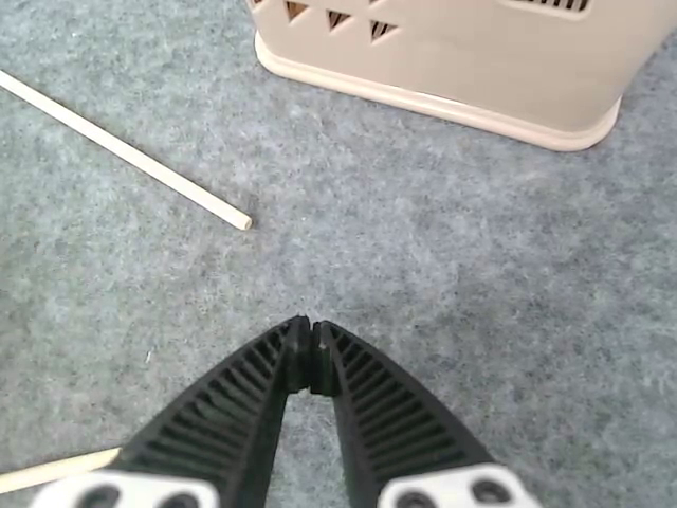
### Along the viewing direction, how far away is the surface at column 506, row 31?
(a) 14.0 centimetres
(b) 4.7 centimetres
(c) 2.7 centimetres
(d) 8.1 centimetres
(a)

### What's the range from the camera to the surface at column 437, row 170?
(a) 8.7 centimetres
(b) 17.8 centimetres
(b)

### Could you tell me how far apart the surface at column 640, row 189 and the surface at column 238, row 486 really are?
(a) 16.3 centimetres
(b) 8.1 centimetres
(a)

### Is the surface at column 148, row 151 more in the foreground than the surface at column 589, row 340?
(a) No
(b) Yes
(a)

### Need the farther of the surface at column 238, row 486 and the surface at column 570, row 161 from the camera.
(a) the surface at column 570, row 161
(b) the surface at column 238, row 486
(a)

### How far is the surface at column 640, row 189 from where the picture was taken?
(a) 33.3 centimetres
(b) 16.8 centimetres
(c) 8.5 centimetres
(b)

